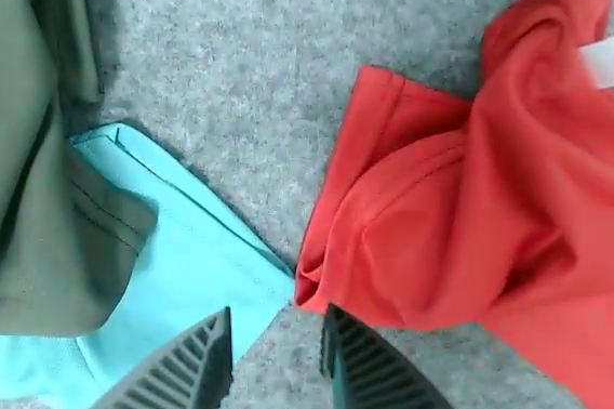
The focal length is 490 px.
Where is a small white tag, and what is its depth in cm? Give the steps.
Location: (602, 56)
Opposite edges: (600, 41), (613, 85)
Apparent size = sqrt((613 - 600)^2 + (85 - 41)^2) = 46 px
True size: about 1.4 cm
Depth = focal length * true size / apparent size = 490 * 1.4 / 46 = 14.9 cm
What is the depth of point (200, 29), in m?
0.198
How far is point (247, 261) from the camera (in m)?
0.219
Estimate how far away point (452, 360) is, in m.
0.247
